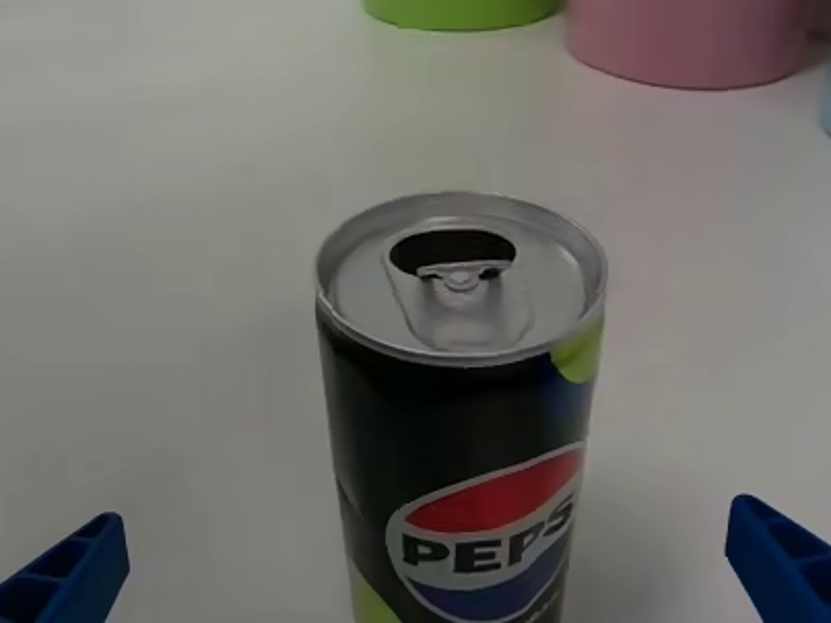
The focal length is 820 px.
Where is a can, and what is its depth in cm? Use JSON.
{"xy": [464, 438], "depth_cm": 13.4}
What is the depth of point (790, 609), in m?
0.117
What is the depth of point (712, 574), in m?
0.209
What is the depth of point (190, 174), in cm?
39.3
